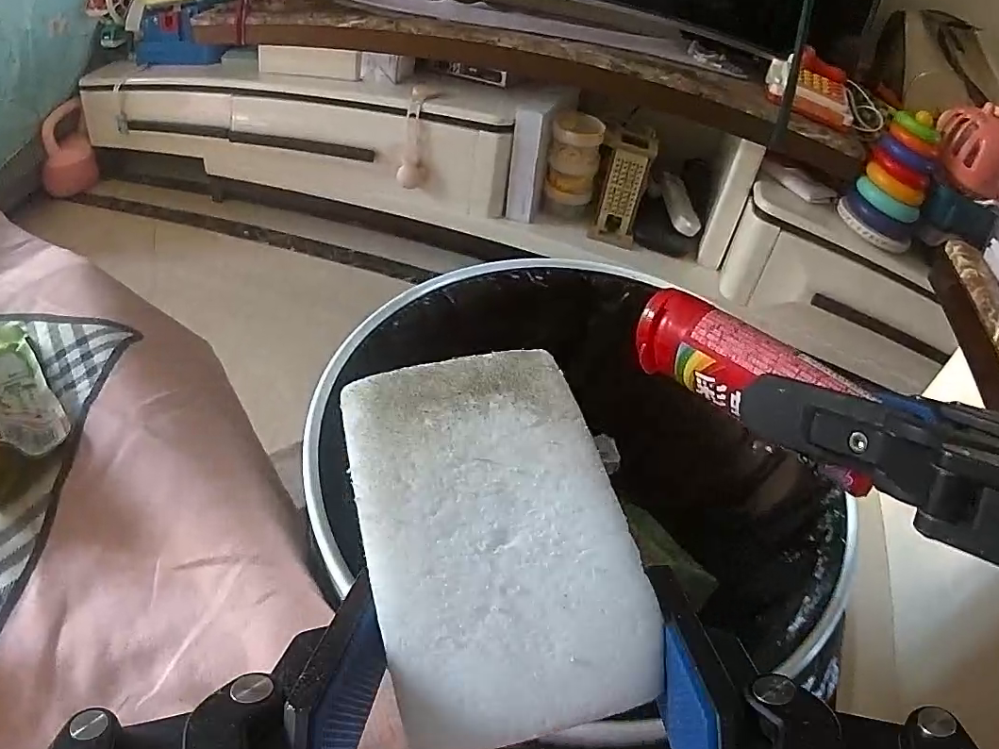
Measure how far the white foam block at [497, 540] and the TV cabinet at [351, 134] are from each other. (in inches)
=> 41.3 in
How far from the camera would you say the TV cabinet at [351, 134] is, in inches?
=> It's about 36.9 in away.
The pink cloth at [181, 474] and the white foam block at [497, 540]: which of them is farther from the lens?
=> The pink cloth, I'd say.
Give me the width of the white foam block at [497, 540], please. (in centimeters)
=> I'd estimate 4.7 cm.
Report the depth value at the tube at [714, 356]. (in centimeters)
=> Close to 17.0 cm.
